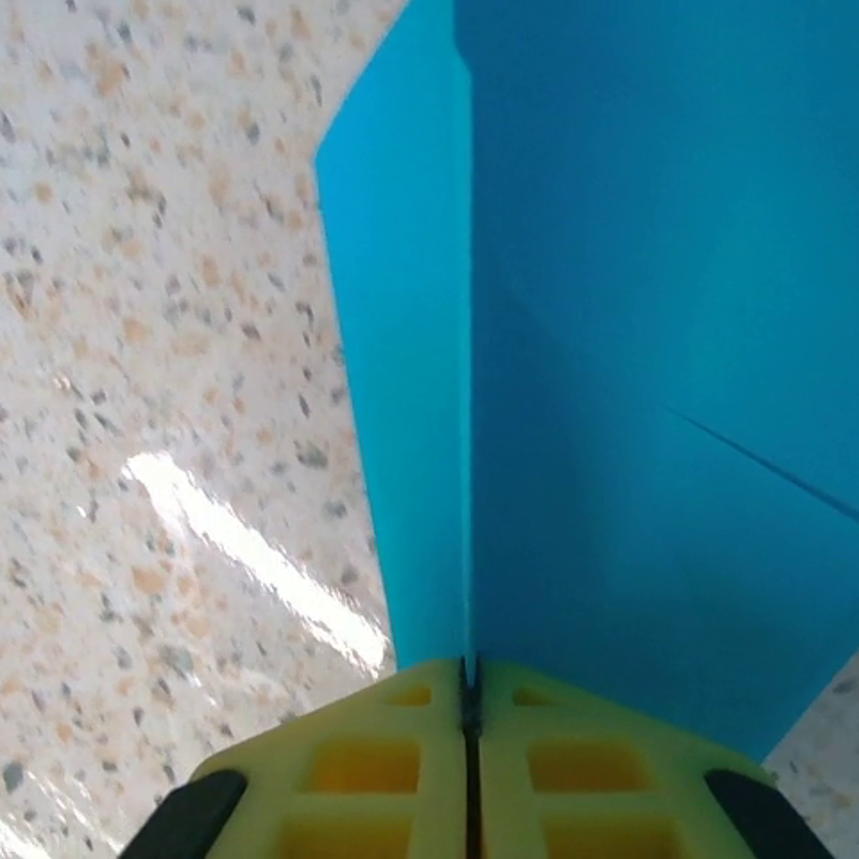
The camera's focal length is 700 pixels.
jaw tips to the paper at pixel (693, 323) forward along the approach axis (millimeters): 22
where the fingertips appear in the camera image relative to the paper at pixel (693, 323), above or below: below
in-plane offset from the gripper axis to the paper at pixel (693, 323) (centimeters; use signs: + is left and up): (-2.9, 4.5)
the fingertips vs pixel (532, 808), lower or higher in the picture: higher
